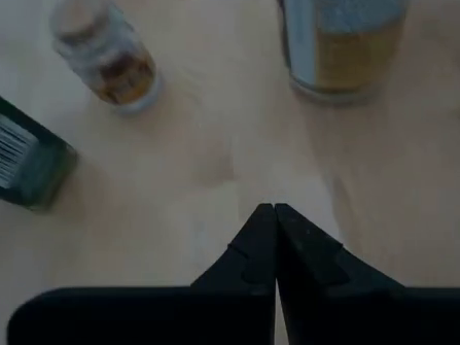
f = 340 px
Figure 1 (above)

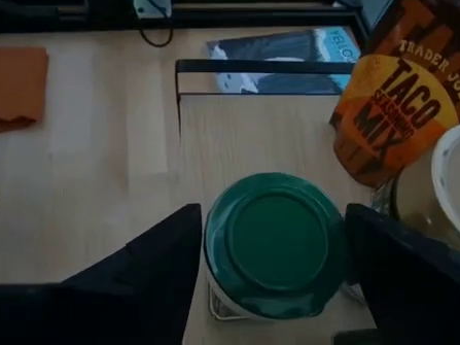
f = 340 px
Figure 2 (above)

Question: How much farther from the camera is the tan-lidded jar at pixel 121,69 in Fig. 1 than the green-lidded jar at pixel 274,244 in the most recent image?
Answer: 85 millimeters

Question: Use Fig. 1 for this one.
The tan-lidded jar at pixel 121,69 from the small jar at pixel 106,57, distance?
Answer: 12 millimeters

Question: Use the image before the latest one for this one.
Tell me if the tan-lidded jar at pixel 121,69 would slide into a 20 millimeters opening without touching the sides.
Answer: no

